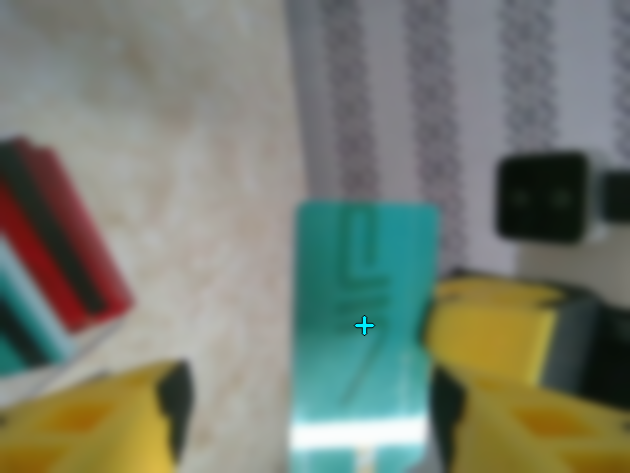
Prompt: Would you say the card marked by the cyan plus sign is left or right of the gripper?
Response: right

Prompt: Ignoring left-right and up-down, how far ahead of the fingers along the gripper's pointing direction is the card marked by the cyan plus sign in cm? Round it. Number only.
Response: 2

